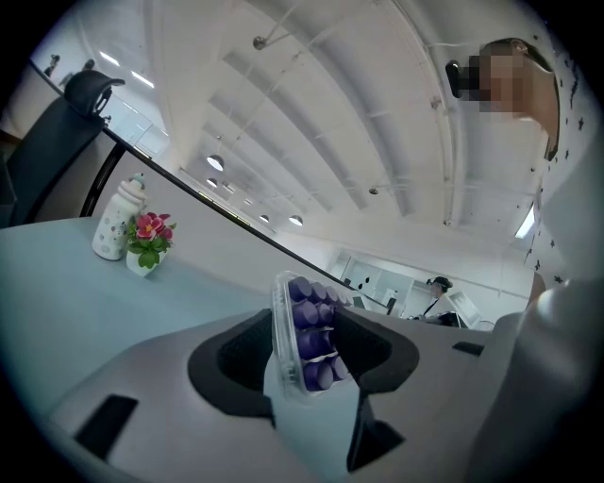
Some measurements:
How far away from the viewer does the spot at (368, 259) sit? Report lengths in m. Roughly is fine. Leave out the unit.
5.2
Based on this photo, what's the distance between the spot at (250, 193) and the spot at (306, 228)? Report lengths in m. Roughly is fine. Leave out the unit.
3.0
Tell me if the spot at (307, 136) is beyond 1.6 meters from the camera. Return a boolean.
true
What distance is the spot at (250, 193) from the camera at? Report lengths in m. Roughly is fine. Leave out the unit.
6.1
